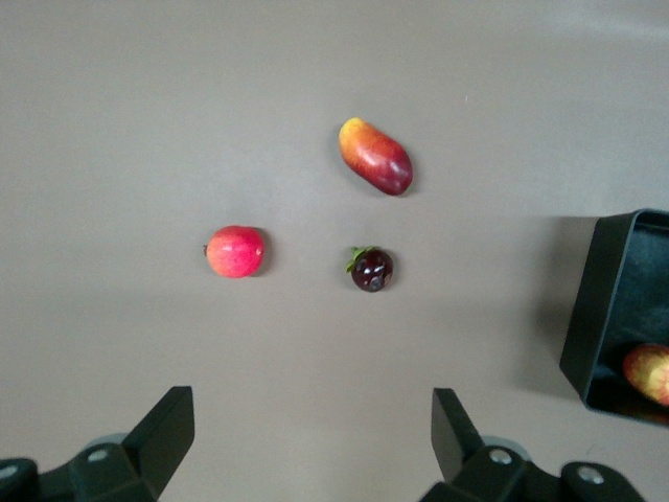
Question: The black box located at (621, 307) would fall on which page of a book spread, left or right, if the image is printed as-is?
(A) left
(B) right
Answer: B

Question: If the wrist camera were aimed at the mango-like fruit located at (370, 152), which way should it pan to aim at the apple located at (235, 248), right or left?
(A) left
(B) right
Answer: A

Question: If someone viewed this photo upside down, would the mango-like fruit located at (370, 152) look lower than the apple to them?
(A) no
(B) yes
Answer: B

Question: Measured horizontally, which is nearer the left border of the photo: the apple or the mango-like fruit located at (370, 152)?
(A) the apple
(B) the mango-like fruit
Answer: A

